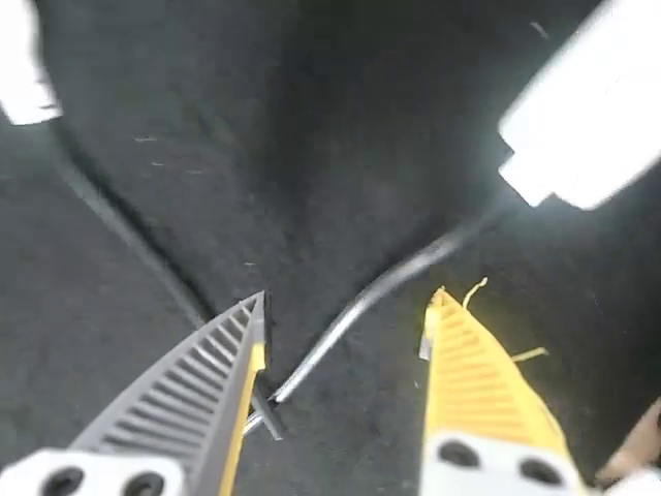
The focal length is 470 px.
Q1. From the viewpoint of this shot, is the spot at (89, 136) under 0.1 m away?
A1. No

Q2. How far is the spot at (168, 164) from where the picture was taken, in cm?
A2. 14.6 cm

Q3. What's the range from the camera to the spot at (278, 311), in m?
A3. 0.161 m

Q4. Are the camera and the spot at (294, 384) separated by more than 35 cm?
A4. No

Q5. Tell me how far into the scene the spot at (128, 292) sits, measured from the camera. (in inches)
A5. 6.4 in

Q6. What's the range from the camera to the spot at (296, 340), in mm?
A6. 164 mm

